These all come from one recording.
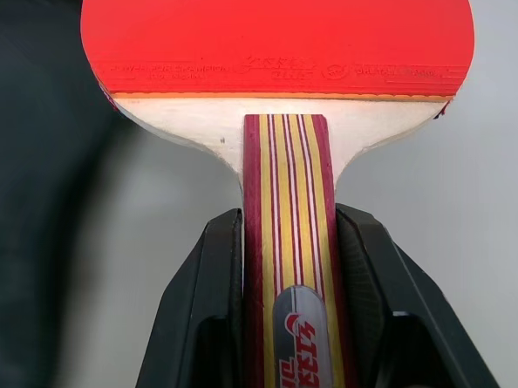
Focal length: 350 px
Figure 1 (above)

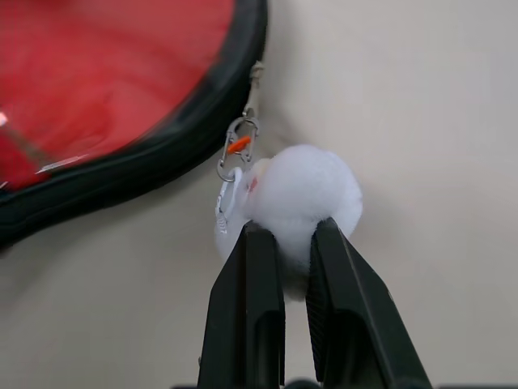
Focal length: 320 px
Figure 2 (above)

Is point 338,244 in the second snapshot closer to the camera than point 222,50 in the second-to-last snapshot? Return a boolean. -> True
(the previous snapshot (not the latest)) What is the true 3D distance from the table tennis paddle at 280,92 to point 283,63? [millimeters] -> ~11 mm.
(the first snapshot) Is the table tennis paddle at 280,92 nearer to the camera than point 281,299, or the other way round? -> Point 281,299.
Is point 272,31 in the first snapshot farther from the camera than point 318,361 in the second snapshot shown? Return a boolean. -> True
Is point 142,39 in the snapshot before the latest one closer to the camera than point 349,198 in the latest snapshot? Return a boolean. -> False
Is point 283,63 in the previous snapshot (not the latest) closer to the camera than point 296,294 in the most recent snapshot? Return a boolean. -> False
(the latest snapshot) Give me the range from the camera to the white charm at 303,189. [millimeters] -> ~82 mm.
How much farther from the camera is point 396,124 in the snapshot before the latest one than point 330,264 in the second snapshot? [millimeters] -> 45 mm.
